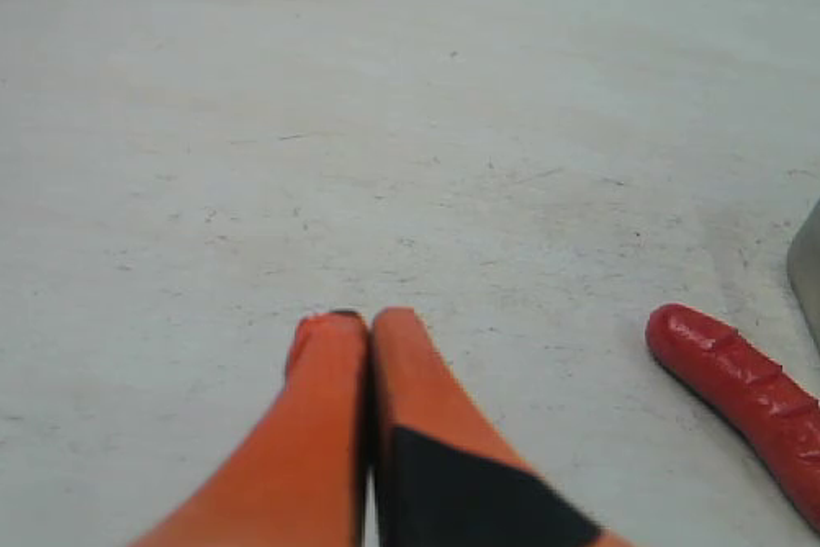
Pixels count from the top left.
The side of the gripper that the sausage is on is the right.
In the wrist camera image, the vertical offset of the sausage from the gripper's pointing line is 4.7 inches down.
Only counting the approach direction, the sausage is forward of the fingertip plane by 4.9 inches.
